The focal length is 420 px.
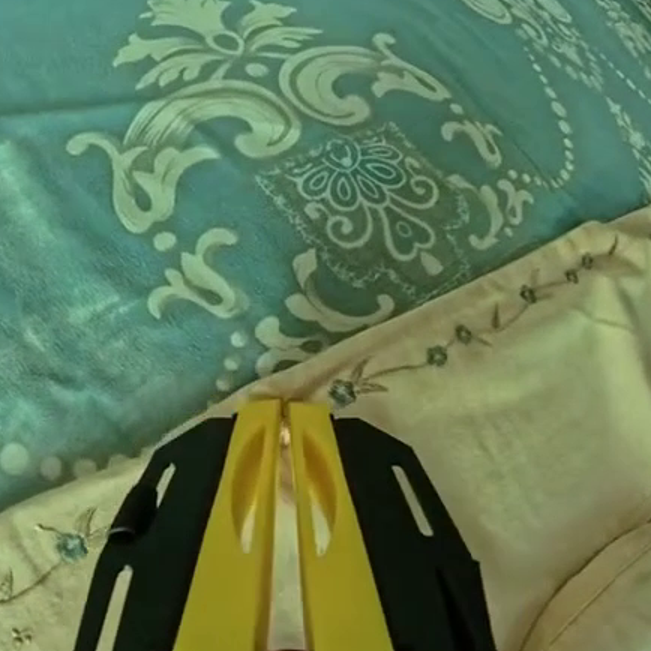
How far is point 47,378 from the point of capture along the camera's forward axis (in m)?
0.172

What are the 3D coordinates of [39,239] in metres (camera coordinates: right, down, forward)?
(-0.143, -0.051, 0.187)

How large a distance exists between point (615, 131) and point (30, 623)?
0.645m

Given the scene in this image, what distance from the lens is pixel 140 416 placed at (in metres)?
0.183

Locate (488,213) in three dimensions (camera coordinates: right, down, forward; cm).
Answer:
(11.3, -8.1, 28.6)

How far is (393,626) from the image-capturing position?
0.058 m

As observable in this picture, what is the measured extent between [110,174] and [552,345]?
0.289 m

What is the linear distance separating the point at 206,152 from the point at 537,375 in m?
0.242

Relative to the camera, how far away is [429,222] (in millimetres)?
268

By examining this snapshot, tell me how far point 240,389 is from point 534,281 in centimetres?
21.1

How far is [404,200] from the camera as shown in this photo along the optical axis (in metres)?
0.265

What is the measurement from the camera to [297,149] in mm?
249

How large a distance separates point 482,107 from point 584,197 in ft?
0.379

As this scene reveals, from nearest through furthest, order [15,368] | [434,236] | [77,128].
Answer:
[15,368] < [77,128] < [434,236]

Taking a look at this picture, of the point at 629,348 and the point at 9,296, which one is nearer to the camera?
the point at 9,296

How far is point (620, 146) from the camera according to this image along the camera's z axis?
391 mm

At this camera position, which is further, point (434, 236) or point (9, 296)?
point (434, 236)

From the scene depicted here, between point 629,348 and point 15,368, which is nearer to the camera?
point 15,368

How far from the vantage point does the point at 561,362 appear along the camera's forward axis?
26.9 centimetres

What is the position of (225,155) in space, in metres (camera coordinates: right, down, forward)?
(-0.054, -0.099, 0.232)

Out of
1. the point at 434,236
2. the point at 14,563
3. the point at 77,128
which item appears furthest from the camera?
the point at 434,236

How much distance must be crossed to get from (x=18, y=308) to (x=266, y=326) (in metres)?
0.126

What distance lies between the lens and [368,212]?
25.3 cm
